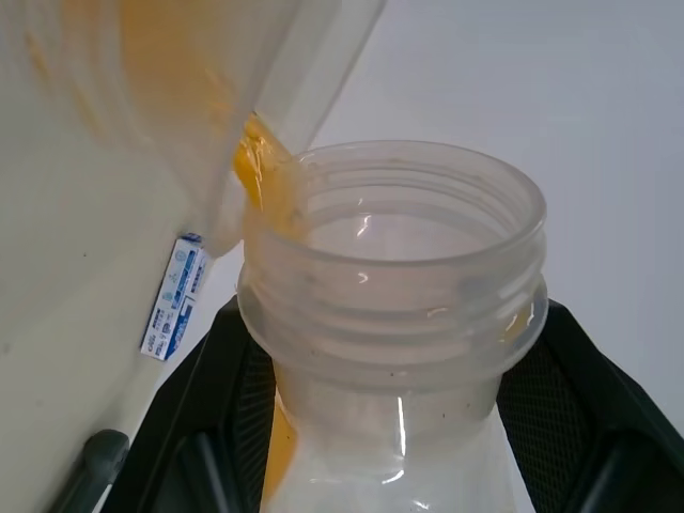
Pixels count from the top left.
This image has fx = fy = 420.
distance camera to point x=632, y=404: 63 mm
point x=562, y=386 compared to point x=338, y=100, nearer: Point x=562, y=386
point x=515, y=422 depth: 78 mm
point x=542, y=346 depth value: 72 mm
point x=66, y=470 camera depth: 483 mm
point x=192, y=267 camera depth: 510 mm
